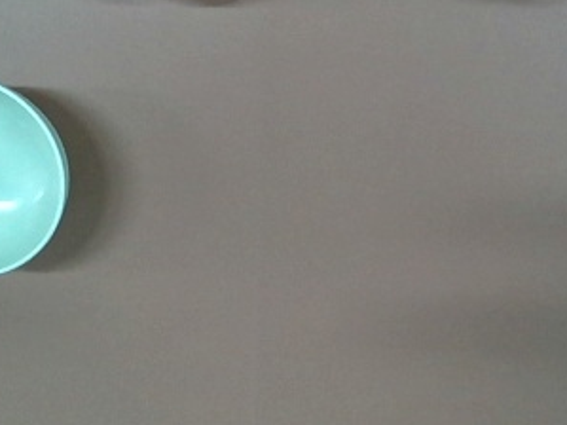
[INFO] distance camera to the point at column 36, row 219: 21 inches
[INFO] sensor-to-point at column 52, row 230 distance: 19 inches
[INFO] sensor-to-point at column 384, row 346 distance: 22 inches
[INFO] viewer distance to the point at column 200, row 76: 20 inches
